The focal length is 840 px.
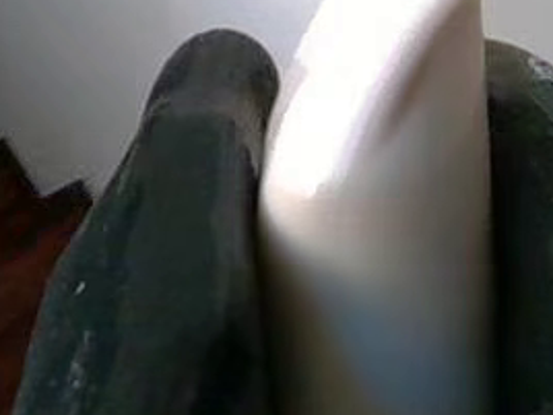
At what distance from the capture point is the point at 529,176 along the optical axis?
65mm

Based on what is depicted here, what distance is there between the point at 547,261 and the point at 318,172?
18mm

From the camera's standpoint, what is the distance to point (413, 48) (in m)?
0.060

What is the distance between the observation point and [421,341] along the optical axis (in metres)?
0.067

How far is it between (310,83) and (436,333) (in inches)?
0.86

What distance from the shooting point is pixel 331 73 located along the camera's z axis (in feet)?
0.199

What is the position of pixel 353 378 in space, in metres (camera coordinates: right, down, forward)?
(0.006, 0.013, 0.068)

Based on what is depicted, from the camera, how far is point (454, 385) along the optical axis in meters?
0.069

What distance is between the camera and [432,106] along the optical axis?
0.197 ft

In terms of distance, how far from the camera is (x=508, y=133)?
0.068 meters

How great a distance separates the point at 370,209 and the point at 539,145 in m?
0.015

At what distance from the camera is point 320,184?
0.062 m

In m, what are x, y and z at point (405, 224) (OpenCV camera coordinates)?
(0.009, 0.001, 0.063)

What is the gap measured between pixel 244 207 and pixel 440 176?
1.5 centimetres

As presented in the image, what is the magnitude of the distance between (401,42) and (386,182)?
0.40 inches

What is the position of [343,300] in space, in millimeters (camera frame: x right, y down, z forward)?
(5, 7, 65)

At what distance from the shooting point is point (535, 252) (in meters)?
0.063
